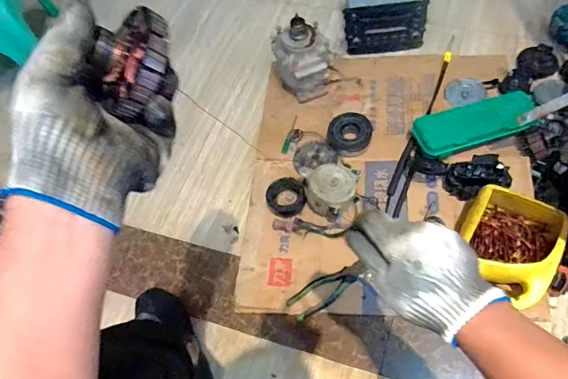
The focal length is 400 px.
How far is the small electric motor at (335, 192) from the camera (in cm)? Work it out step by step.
Edges: (305, 189), (357, 189)
Physical size ≈ 11.1 cm
Size in the image = 357 − 305 = 52 px
Distance = focal length × physical size / size in the image = 400 × 11.1 / 52 = 85.4 cm
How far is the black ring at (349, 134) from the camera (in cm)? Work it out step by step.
Edges: (326, 135), (372, 135)
Physical size ≈ 10.7 cm
Size in the image = 372 − 326 = 46 px
Distance = focal length × physical size / size in the image = 400 × 10.7 / 46 = 93.0 cm
